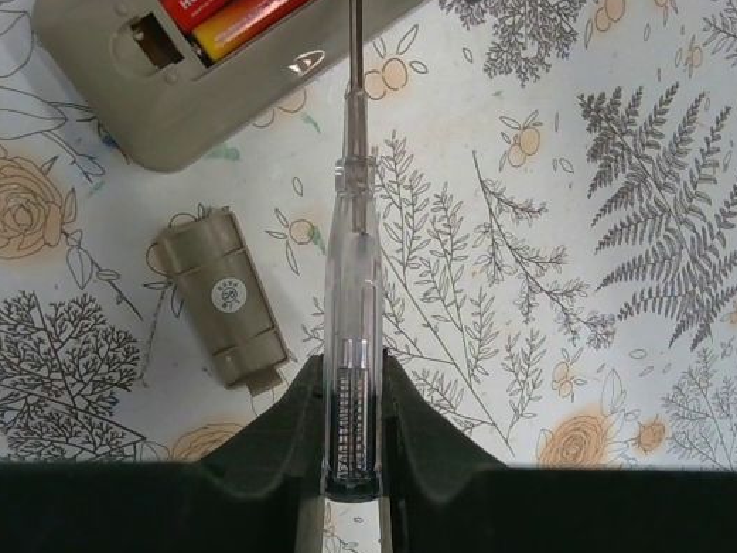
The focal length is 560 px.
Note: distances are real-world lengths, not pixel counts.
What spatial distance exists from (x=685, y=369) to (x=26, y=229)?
0.987 feet

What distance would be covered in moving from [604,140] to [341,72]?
116mm

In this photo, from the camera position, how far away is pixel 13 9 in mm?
134

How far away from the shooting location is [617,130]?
0.743 ft

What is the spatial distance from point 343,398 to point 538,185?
14.3 centimetres

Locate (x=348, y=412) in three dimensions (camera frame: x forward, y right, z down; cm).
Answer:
(10.6, -0.4, 2.6)

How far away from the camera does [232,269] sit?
171 mm

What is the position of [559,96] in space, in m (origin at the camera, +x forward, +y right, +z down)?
(0.210, 0.071, -0.067)

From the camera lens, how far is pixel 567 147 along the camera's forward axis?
0.22m

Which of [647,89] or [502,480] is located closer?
[502,480]

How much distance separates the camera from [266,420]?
0.10 m

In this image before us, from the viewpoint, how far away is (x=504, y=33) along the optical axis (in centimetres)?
19.3

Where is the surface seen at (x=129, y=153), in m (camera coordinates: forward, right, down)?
(0.143, -0.062, -0.032)

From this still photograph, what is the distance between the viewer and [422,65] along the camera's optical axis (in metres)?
0.18

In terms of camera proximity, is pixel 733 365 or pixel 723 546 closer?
pixel 723 546

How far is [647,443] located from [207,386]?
23.7 cm

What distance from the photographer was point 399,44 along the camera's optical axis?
0.18 metres

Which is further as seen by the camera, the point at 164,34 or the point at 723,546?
the point at 164,34

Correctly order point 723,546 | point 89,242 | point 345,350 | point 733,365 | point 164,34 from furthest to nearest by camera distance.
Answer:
point 733,365
point 89,242
point 164,34
point 345,350
point 723,546

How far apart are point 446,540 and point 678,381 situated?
29.0 centimetres

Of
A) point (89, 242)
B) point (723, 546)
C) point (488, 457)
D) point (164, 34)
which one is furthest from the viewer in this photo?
point (89, 242)

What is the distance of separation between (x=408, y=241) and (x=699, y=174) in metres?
0.15

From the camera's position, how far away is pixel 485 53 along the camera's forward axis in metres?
0.19
